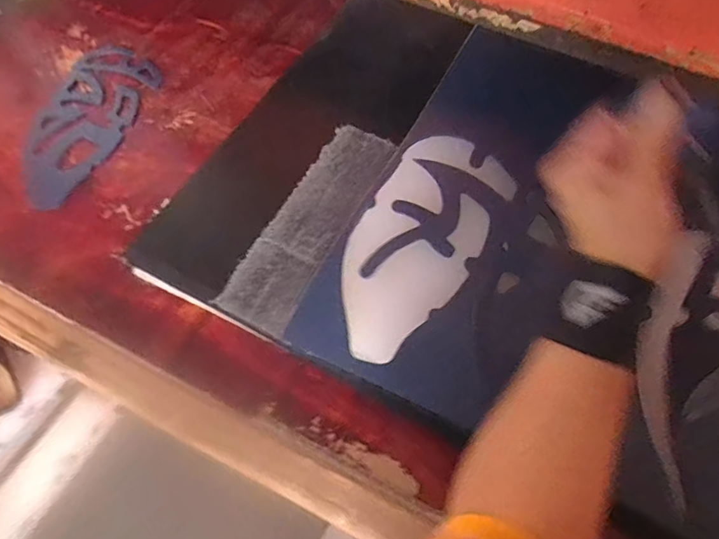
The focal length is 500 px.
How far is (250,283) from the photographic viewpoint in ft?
1.522

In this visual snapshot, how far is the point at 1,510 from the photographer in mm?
1161

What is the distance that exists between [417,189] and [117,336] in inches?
11.48

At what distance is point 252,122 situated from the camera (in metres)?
0.576

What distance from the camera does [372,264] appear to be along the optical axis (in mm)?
424

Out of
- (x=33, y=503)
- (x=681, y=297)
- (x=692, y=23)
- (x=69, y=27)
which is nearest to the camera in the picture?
(x=681, y=297)

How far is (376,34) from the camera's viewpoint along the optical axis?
59.4cm

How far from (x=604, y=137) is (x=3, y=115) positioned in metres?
0.621

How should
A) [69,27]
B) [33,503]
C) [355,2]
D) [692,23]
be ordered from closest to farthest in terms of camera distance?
1. [692,23]
2. [355,2]
3. [69,27]
4. [33,503]

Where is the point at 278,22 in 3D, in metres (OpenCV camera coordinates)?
(-0.100, -0.311, 0.632)

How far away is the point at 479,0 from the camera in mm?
457

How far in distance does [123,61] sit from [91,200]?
0.674 feet

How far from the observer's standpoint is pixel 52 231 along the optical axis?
0.508 meters

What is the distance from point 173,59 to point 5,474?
38.83 inches

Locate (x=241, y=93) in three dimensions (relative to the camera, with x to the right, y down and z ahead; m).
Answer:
(-0.135, -0.205, 0.589)

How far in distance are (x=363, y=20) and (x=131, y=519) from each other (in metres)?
1.313

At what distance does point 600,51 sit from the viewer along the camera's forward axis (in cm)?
44.0

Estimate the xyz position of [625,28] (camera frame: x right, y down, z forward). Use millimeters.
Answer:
(237, -214, 427)

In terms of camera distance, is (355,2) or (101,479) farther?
(101,479)

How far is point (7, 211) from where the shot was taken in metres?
0.520

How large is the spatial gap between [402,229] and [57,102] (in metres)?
0.434

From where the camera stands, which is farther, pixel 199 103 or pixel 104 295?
pixel 199 103

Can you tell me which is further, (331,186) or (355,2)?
(355,2)
